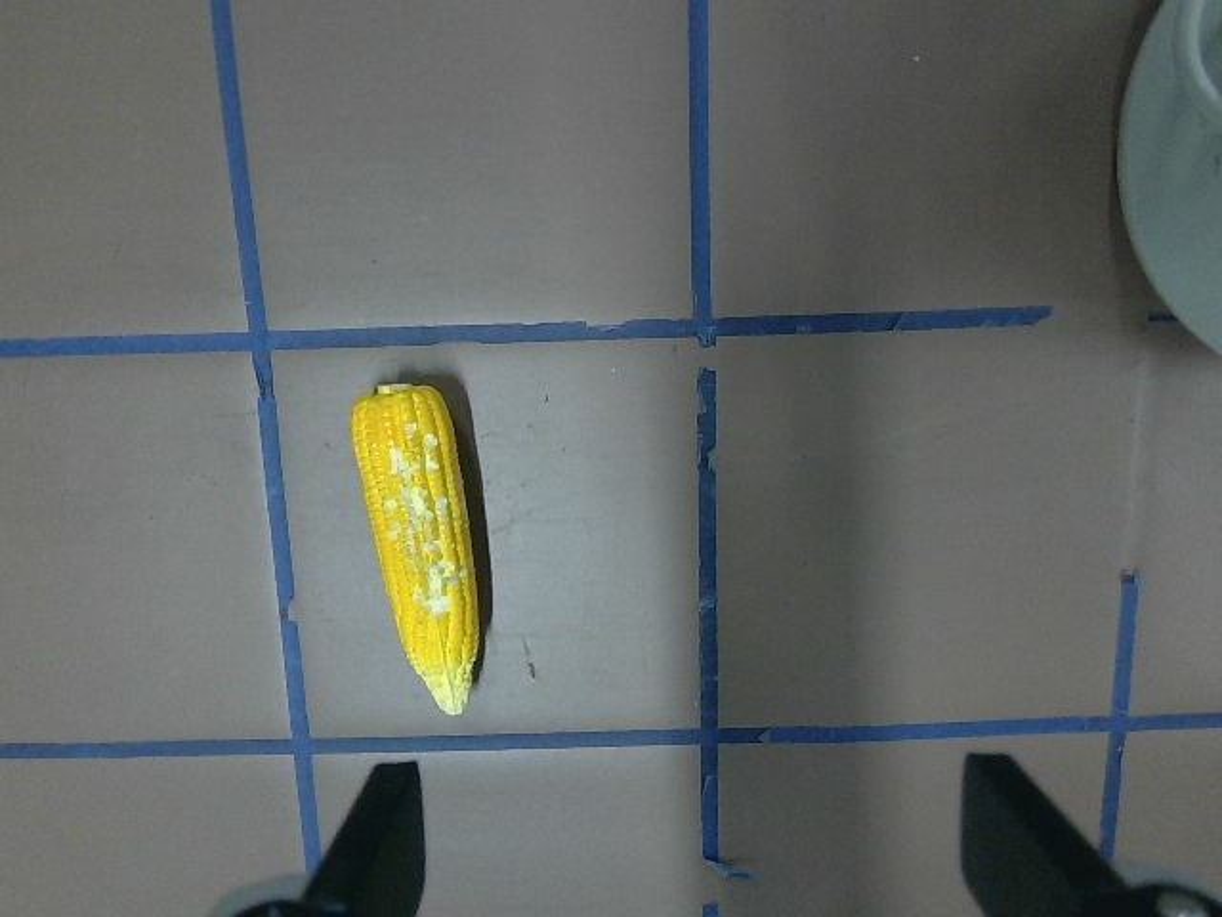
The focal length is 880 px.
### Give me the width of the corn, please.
Just about 0.049 m.

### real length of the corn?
Around 0.186 m long.

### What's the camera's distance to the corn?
Around 0.451 m.

